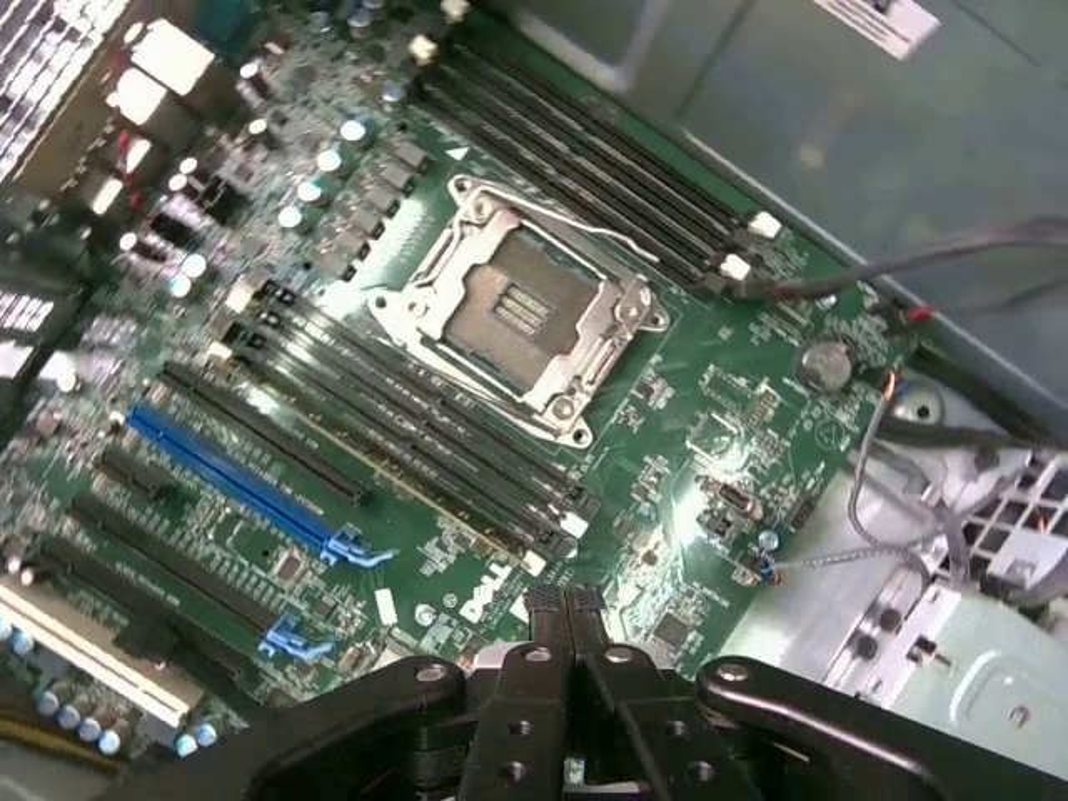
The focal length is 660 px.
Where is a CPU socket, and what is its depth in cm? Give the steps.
Position in the image: (521, 309)
Edge pixels: (436, 244), (617, 361)
Size in the image = sqrt((617 - 436)^2 + (361 - 244)^2) = 216 px
True size: about 8.4 cm
Depth = focal length * true size / size in the image = 660 * 8.4 / 216 = 25.7 cm
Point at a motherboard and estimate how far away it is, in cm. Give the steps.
Position in the image: (418, 359)
Edge pixels: (109, 278), (733, 626)
Size in the image = sqrt((733 - 109)^2 + (626 - 278)^2) = 714 px
True size: about 28.4 cm
Depth = focal length * true size / size in the image = 660 * 28.4 / 714 = 26.3 cm
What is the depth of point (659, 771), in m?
0.075
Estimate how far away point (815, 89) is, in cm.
19.6
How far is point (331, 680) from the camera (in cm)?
25.8
